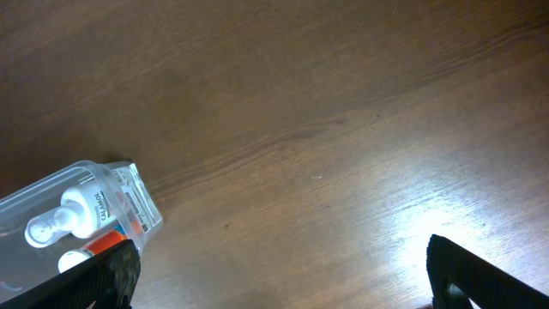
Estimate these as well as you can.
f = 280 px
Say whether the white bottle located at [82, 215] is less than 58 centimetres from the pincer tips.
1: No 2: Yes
2
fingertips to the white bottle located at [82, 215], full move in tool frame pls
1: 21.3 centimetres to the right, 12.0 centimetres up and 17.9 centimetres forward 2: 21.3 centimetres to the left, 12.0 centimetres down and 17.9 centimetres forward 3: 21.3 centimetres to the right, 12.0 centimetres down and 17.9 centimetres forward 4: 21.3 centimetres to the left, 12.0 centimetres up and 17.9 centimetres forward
2
